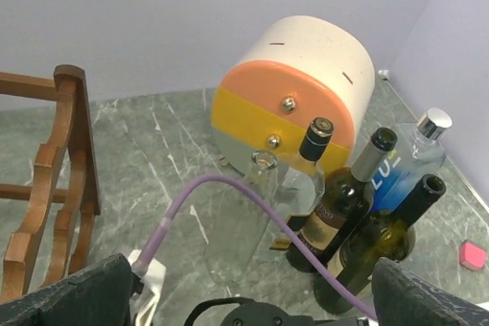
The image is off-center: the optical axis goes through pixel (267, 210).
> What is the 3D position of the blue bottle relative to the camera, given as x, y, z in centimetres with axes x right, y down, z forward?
(18.0, -6.4, 49.9)
